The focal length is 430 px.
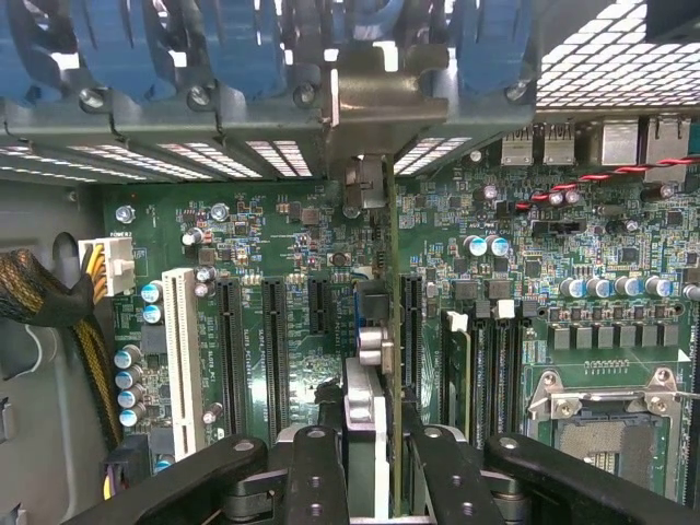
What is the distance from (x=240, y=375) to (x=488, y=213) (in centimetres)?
13.5

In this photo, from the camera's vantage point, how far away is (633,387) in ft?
0.67

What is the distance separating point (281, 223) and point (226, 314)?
0.05 m

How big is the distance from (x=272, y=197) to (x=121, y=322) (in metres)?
0.09

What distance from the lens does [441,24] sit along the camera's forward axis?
0.07 meters

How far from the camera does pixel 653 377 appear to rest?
0.20 meters

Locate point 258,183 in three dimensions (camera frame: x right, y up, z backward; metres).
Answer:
(-0.040, 0.037, -0.191)

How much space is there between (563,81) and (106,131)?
0.403 ft

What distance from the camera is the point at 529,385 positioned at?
0.669 feet

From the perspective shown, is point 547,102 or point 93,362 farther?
point 93,362

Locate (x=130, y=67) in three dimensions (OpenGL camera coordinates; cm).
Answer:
(-3.6, 3.3, -7.0)

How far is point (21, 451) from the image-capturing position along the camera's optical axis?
0.488ft

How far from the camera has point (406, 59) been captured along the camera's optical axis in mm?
81

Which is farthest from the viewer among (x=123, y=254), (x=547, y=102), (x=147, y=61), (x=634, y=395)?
(x=634, y=395)

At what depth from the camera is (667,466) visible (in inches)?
8.27

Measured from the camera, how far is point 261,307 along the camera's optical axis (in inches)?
7.71

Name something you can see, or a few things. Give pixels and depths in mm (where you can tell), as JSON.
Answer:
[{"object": "green motherboard", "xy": [272, 240], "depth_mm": 193}, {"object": "blue clips", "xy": [218, 56], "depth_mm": 69}, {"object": "gpu", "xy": [372, 328]}]

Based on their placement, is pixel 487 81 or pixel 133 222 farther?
pixel 133 222
